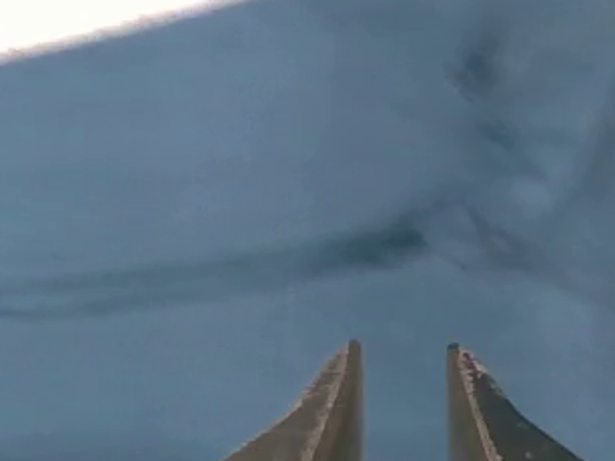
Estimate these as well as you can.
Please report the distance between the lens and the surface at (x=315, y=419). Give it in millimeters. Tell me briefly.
The depth is 107 mm.
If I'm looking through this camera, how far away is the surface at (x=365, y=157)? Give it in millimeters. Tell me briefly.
329 mm, roughly.
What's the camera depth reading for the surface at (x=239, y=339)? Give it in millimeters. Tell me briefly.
Around 333 mm.
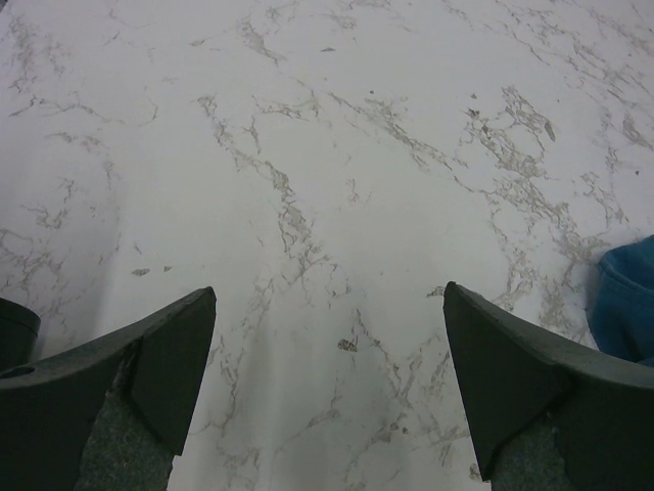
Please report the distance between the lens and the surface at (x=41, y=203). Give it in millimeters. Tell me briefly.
The depth is 255 mm.
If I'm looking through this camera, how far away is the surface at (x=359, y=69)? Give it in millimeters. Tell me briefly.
325 mm, roughly.
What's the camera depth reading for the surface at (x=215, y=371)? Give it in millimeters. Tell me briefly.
Around 205 mm.
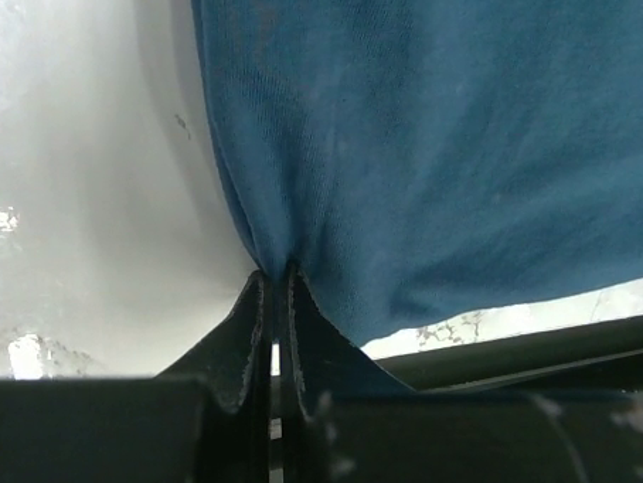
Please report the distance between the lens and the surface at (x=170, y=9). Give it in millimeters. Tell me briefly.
The depth is 110 mm.
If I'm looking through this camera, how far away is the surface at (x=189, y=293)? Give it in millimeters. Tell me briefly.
146 mm, roughly.
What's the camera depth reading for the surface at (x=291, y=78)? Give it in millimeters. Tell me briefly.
Around 126 mm.
